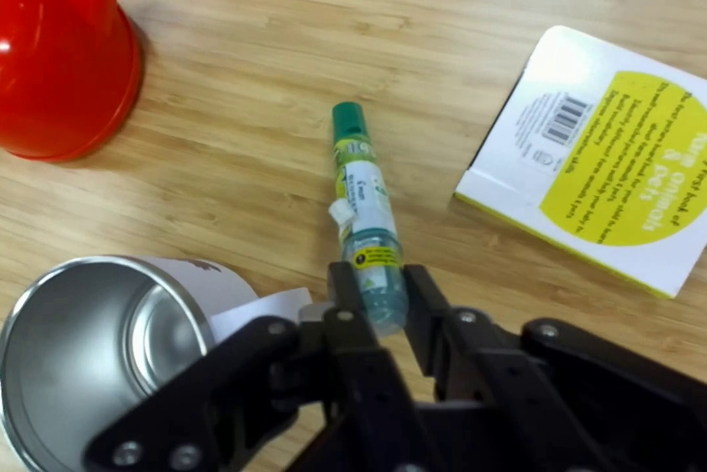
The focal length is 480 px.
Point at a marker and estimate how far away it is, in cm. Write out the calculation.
Location: (364, 191)
Opposite edges: (338, 226), (392, 212)
Size in the image = sqrt((392 - 338)^2 + (226 - 212)^2) = 56 px
Actual size: about 2.1 cm
Depth = focal length * actual size / size in the image = 480 * 2.1 / 56 = 18.0 cm
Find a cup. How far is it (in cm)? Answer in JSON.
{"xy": [66, 367], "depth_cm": 22.4}
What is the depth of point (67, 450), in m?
0.201
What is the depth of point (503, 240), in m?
0.236
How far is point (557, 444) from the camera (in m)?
0.075
